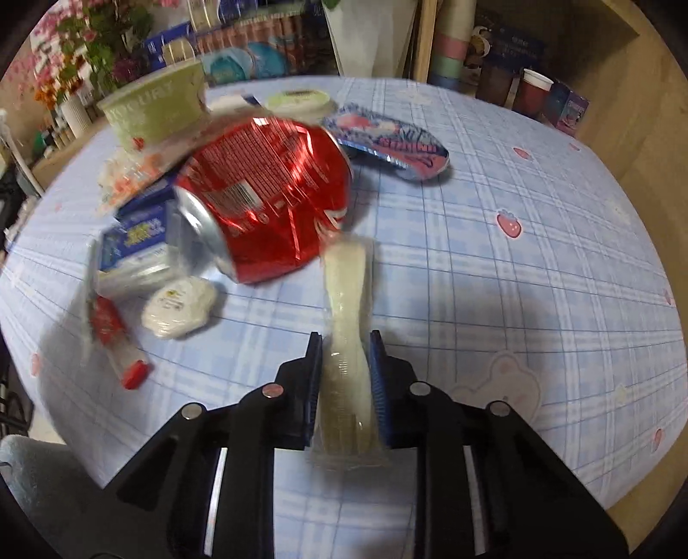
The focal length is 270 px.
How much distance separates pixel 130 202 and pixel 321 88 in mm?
323

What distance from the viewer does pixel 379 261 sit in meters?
0.17

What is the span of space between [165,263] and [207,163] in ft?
0.21

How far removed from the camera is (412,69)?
36.9 cm

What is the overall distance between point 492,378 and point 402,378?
0.07 meters

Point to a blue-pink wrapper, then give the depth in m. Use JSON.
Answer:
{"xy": [387, 142], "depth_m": 0.200}

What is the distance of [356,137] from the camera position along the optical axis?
0.20 metres

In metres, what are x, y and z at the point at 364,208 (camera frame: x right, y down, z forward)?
(0.015, -0.048, 0.188)

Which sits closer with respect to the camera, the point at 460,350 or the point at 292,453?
the point at 292,453

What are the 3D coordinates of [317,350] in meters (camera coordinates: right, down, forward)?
(-0.011, 0.031, 0.106)

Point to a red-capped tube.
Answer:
(116,339)

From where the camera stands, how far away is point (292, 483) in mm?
98

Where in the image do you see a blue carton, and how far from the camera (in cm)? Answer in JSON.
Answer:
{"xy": [133, 232], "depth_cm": 13.7}

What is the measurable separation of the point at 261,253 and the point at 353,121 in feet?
0.54

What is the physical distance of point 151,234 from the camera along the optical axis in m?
0.14

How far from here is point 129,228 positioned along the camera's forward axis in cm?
13.8

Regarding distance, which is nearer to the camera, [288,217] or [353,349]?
[353,349]

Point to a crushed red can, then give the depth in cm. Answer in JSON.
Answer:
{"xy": [267, 206], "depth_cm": 14.2}

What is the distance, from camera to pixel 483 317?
144mm

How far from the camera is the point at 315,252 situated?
0.531ft

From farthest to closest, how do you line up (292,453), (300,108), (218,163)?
(300,108)
(218,163)
(292,453)

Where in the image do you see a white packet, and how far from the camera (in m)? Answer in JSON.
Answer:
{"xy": [181, 305], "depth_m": 0.132}

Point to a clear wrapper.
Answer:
(348, 279)
